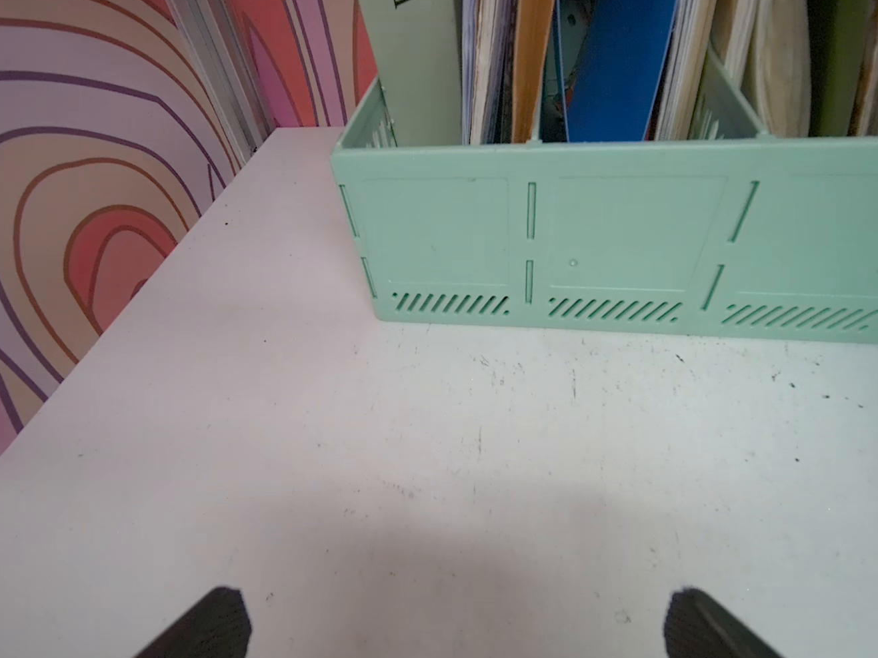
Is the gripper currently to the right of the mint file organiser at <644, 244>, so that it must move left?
no
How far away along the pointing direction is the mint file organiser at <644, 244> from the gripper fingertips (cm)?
12.6 cm
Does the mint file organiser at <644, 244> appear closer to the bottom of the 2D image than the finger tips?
no
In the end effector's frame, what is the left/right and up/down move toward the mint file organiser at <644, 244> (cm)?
right 8.0 cm, up 4.4 cm
